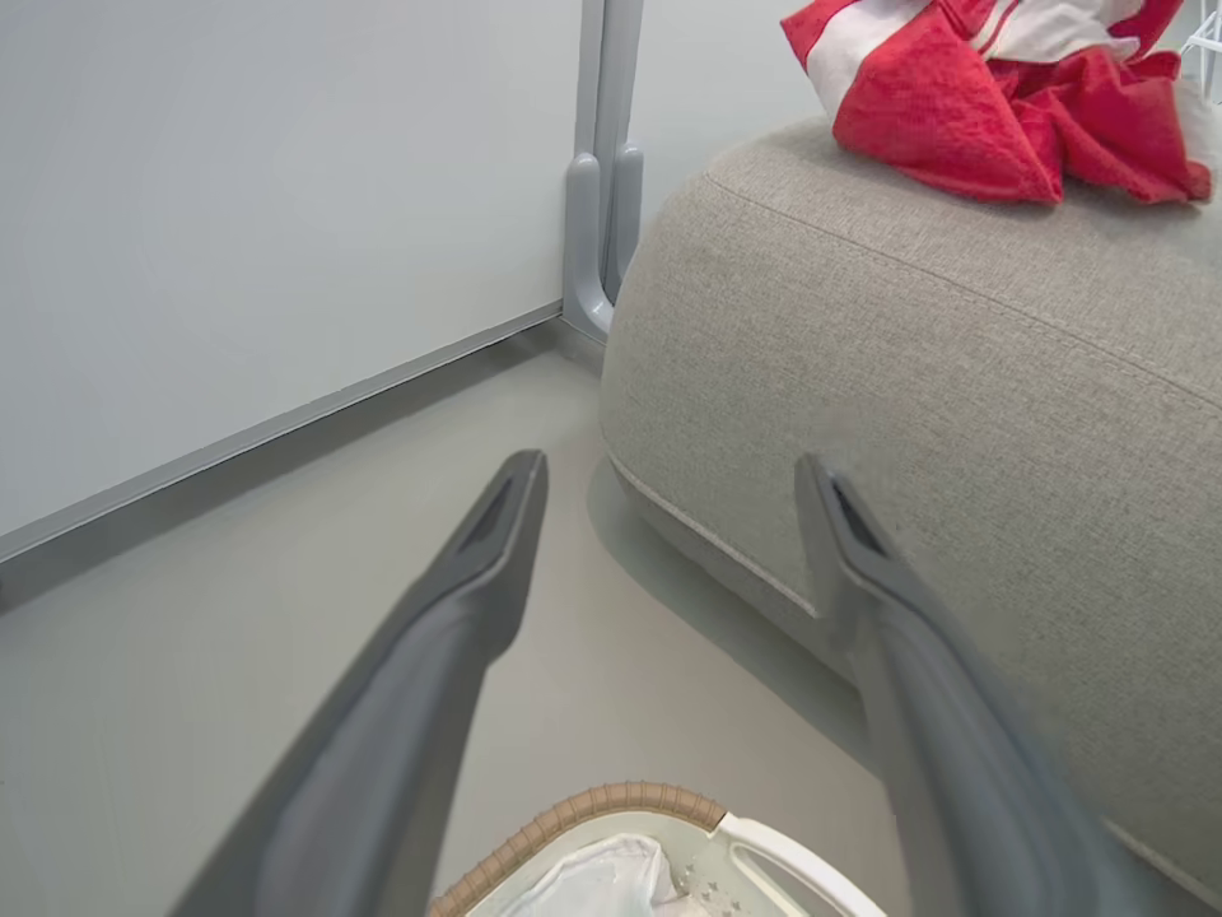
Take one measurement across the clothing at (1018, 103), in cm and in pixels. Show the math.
Physical span ≈ 16.4 cm
Edges: (822, 103), (1179, 103)
Span in pixels = 1179 − 822 = 357 px
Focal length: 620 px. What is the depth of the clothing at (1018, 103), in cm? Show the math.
Distance from the camera = focal length × physical span / span in pixels = 620 × 16.4 / 357 = 28.5 cm
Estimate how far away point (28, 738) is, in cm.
36.3
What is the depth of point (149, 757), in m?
0.370
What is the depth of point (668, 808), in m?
0.264
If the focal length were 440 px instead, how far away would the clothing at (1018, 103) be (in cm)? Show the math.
Distance from the camera = focal length × physical span / span in pixels = 440 × 16.4 / 357 = 20.2 cm
